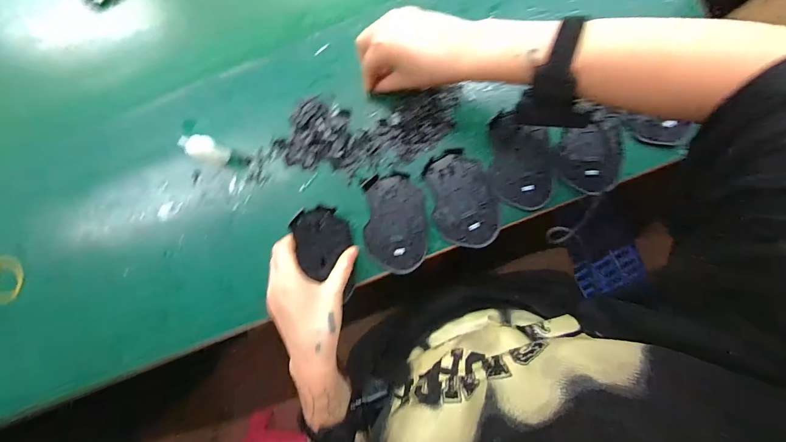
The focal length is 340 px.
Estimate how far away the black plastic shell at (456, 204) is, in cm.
39.7
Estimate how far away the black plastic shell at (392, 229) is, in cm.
39.9
